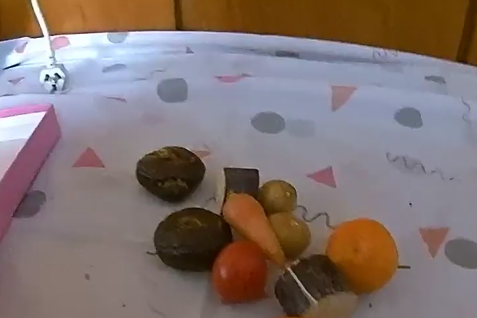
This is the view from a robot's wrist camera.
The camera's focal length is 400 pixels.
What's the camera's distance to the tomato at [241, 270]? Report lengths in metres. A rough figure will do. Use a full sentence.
Measured from the camera, the tomato at [241, 270] is 0.20 metres away.
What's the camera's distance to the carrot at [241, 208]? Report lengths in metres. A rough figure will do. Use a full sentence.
Measured from the camera, the carrot at [241, 208] is 0.23 metres away.
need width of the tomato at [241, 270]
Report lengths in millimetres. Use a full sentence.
The breadth of the tomato at [241, 270] is about 27 millimetres.
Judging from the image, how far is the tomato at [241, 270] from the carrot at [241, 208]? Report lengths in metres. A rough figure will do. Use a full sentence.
The tomato at [241, 270] and the carrot at [241, 208] sit about 0.04 metres from each other.
